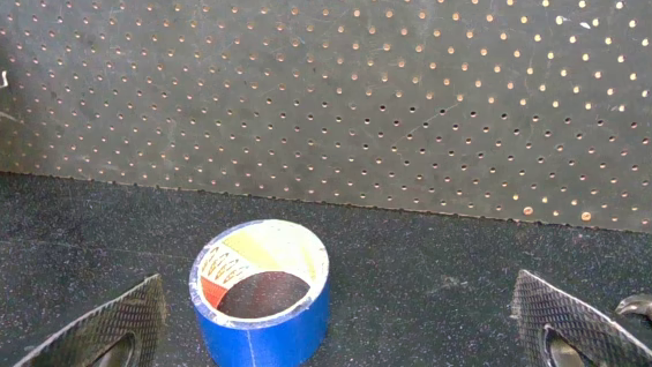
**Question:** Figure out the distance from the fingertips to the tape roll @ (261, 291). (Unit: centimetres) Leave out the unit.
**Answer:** 20.6

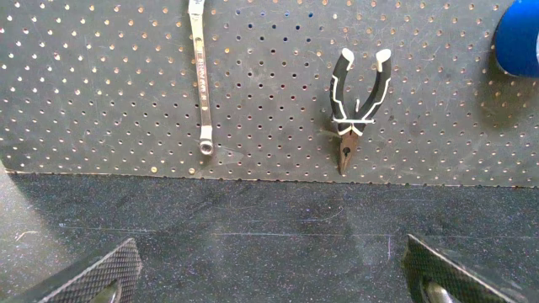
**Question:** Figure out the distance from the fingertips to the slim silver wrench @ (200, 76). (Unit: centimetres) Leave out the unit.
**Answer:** 25.7

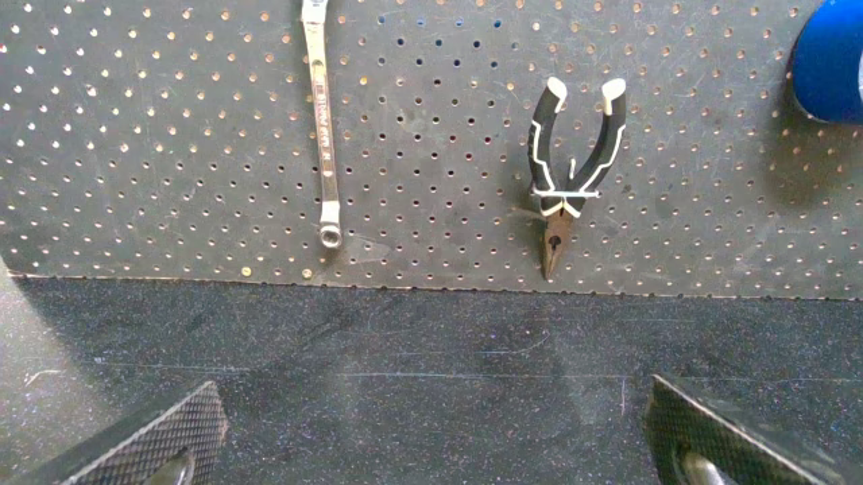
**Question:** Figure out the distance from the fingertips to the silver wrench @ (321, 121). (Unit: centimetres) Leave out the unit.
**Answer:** 25.7

